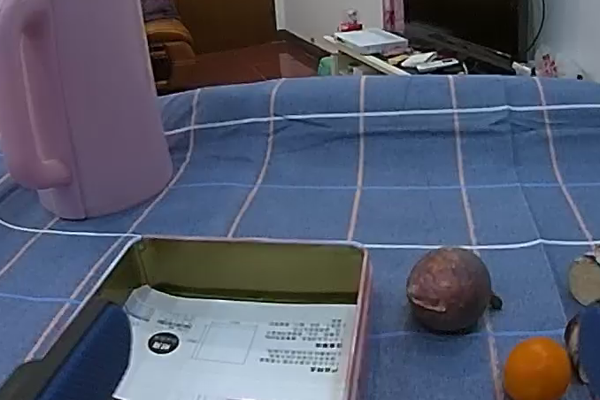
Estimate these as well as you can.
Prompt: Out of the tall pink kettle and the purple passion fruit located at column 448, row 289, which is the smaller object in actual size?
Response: the purple passion fruit

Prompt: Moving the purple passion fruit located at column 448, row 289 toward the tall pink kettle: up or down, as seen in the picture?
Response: up

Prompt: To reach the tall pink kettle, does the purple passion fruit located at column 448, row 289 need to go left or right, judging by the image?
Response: left

